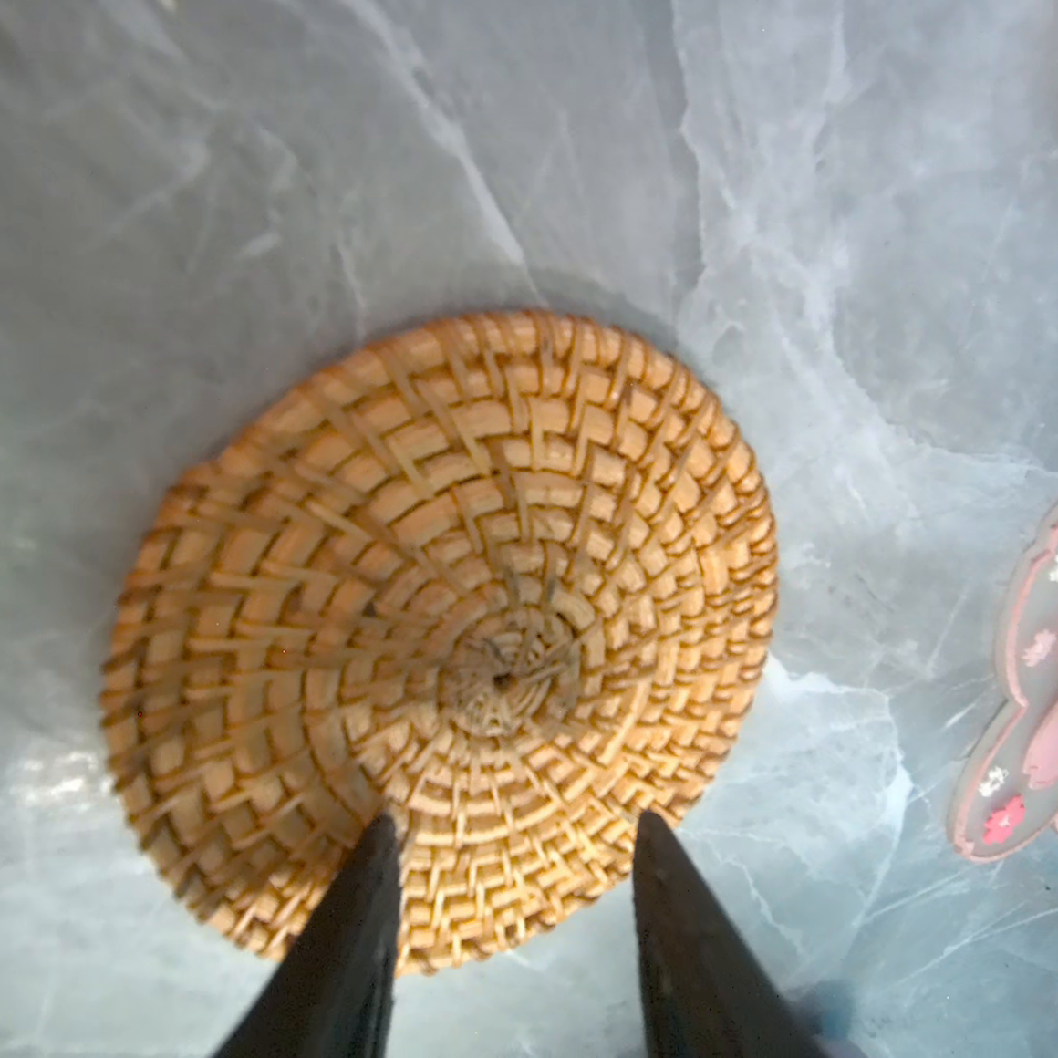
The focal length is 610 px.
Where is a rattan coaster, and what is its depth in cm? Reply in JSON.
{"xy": [450, 596], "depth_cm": 8.8}
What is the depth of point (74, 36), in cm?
6.1
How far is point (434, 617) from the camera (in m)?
0.088
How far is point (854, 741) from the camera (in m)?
0.151
